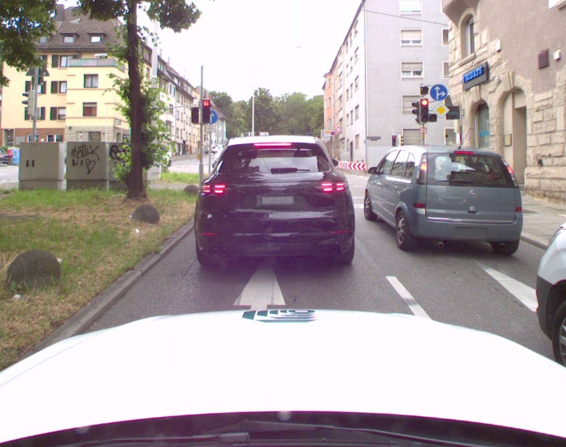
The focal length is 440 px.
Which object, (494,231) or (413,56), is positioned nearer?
(494,231)

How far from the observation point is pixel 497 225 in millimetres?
6304

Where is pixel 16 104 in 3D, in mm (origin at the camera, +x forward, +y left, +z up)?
(48451, 30457, 13308)

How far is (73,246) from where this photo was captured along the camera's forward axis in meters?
5.96

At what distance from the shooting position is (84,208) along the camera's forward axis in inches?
350

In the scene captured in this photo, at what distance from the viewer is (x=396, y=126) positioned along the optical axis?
116 feet

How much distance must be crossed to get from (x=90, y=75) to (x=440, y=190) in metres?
47.1

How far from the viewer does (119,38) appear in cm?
950

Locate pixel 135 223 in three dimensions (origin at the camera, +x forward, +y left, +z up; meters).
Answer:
(7.28, 2.40, 0.02)

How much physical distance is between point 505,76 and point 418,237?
29.0ft

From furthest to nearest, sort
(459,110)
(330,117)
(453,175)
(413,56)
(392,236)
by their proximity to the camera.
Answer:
(330,117) > (413,56) > (459,110) > (392,236) > (453,175)

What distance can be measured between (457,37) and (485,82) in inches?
125

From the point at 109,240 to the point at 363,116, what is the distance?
111 feet

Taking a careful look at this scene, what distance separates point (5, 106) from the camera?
4844 centimetres

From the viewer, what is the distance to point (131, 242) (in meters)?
6.54

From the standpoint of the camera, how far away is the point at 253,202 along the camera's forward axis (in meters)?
4.98

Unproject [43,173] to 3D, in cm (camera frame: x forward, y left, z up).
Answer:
(1235, 676, 142)

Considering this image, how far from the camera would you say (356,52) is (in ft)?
135

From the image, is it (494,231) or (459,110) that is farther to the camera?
(459,110)

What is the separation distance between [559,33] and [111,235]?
11.1 m

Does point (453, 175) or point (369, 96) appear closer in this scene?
point (453, 175)

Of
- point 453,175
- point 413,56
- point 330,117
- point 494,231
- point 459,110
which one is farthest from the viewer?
point 330,117

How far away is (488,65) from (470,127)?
2.51m
